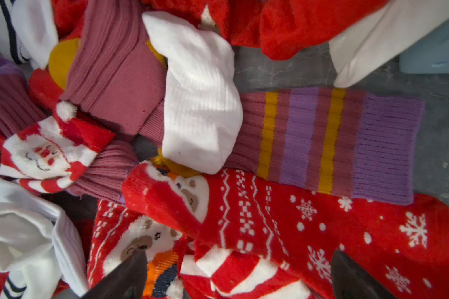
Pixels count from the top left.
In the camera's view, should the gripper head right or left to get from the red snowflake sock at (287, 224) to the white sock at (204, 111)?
left

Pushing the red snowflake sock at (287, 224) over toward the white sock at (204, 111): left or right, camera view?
left

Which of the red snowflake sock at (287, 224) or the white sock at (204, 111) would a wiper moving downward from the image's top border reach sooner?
the white sock

